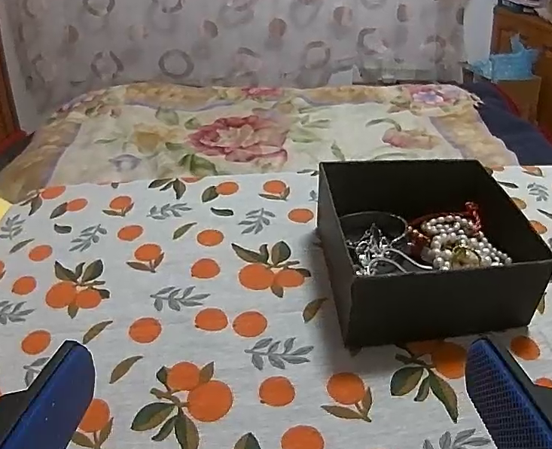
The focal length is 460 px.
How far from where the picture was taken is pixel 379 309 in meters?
0.246

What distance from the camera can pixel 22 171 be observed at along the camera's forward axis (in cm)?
95.2

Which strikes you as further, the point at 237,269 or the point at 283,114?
the point at 283,114

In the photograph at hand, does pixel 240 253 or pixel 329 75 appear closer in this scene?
pixel 240 253

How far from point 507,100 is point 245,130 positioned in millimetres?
884

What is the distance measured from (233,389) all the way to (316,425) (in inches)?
1.96

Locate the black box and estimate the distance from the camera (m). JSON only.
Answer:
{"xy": [448, 303], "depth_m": 0.247}

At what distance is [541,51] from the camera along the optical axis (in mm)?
1712

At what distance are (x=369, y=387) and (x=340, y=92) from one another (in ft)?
4.329

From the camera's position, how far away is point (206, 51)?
203.9 centimetres

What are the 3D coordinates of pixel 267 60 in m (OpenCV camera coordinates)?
(-0.040, -0.773, 2.097)

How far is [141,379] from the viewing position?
0.246 m

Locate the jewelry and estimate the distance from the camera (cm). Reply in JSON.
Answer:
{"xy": [422, 244], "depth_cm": 32.2}

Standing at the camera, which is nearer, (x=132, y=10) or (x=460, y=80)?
(x=132, y=10)

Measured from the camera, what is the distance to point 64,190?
42.2 cm

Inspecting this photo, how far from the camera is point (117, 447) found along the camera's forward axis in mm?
209

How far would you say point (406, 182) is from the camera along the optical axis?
34.3cm

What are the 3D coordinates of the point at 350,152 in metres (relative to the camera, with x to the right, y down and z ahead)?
(0.183, -0.176, 1.119)

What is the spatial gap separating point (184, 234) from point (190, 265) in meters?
0.039
